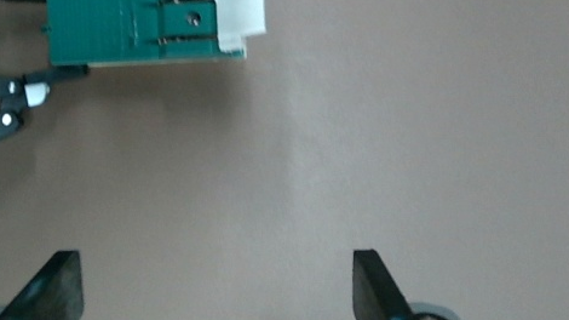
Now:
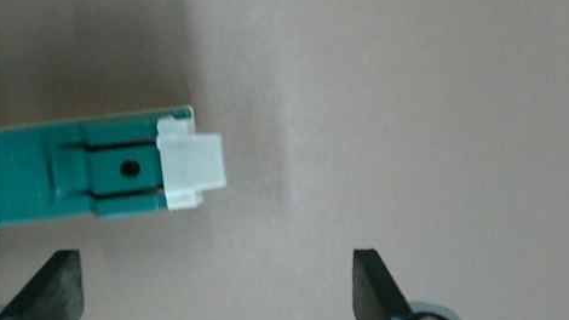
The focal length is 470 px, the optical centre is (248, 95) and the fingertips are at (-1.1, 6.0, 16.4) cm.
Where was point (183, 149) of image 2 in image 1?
[234, 3]
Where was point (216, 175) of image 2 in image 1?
[258, 23]
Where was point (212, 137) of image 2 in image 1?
out of view
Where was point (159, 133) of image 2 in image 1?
out of view
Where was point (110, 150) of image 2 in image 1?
[179, 3]
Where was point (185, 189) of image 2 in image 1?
[234, 33]
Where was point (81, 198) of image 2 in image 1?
[153, 45]
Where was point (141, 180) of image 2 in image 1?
[200, 27]
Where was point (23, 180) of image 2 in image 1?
[111, 28]
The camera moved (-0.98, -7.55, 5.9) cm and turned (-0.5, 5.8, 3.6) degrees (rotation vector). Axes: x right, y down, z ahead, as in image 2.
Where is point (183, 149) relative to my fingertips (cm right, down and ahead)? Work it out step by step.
Match in image 1: (234, 3)
Lens distortion: small
Without the rotation = (234, 3) rotated by (0.5, -5.8, -3.6) degrees = (180, 0)
Parallax in y = 0 - 149 = -149 px
Pixels from centre = 0 - 95 = -95 px
Depth = (focal length · move down - pixels from centre · move ahead) / parallax = (470 · (-7.55) - (-95) · 5.9) / (-149) = (-3548.5 - (-560.5)) / (-149) = -2988 / (-149) = 20.1 cm
Right of the camera = (x - centre x) · depth / focal length = (183 - 248) · 20.1 / 470 = -2.8 cm
Down from the camera = (y - centre y) · depth / focal length = (149 - 95) · 20.1 / 470 = 2.3 cm
From the fingertips = (right, down, depth) - fingertips = (-2.8, 2.3, 20.1) - (-1.1, 6.0, 16.4) = (-1.7, -3.7, 3.7) cm
Between the fingers? no
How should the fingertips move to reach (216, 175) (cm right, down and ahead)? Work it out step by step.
Match in image 1: (258, 23)
Lens distortion: small
Without the rotation = (258, 23) rotated by (0.5, -5.8, -3.6) degrees = (206, 20)
Parallax in y = 20 - 175 = -155 px
Pixels from centre = 20 - 95 = -75 px
Depth = (focal length · move down - pixels from centre · move ahead) / parallax = (470 · (-7.55) - (-75) · 5.9) / (-155) = (-3548.5 - (-442.5)) / (-155) = -3106 / (-155) = 20.0 cm
Right of the camera = (x - centre x) · depth / focal length = (216 - 248) · 20.0 / 470 = -1.4 cm
Down from the camera = (y - centre y) · depth / focal length = (175 - 95) · 20.0 / 470 = 3.4 cm
From the fingertips = (right, down, depth) - fingertips = (-1.4, 3.4, 20.0) - (-1.1, 6.0, 16.4) = (-0.3, -2.6, 3.6) cm
Between the fingers? no
